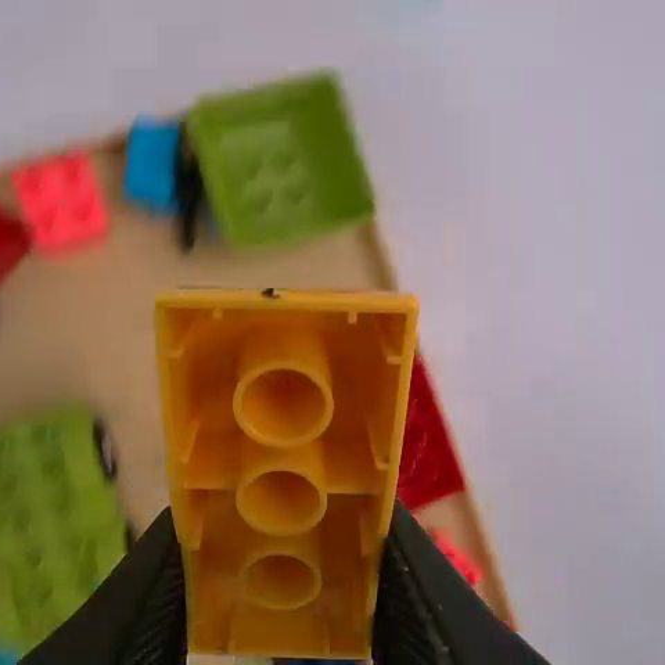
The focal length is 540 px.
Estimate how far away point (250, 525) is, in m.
0.086
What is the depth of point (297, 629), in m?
0.089
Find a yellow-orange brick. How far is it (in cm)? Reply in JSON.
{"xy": [288, 554], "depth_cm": 8.4}
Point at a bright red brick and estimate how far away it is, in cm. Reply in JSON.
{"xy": [61, 201], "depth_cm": 22.6}
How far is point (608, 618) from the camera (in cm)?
29.4
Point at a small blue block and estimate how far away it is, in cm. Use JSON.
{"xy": [151, 164], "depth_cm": 22.3}
